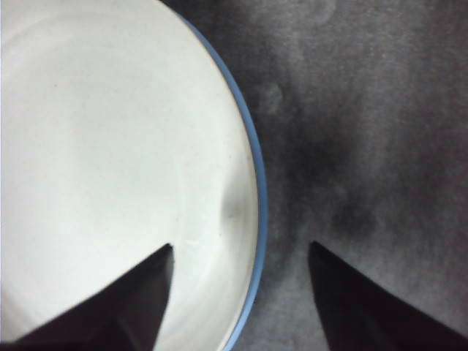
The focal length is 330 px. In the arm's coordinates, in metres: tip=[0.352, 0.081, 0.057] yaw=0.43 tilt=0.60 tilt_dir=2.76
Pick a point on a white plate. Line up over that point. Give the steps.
White plate: at (110, 153)
Where the gripper would land: (247, 251)
Gap right in the image ≈ -0.078 m
Gap up in the image ≈ 0.041 m
Image right, in the arm's axes = (cos(yaw), sin(yaw)) = (cos(0.43), sin(0.43)) = (0.909, 0.417)
Image up, in the arm's axes = (-sin(yaw), cos(yaw)) = (-0.417, 0.909)
Move = gap right × image right + gap up × image up = -0.078 × (0.909, 0.417) + 0.041 × (-0.417, 0.909) = (-0.088, 0.005) m
Goal = tip + move = (0.352, 0.081) + (-0.088, 0.005) = (0.264, 0.086) m
Length of the move = √((-0.088)² + 0.005²) = 0.088 m
Lined up before moving (within 0.02 m)? 0.088 ≥ 0.02, so no
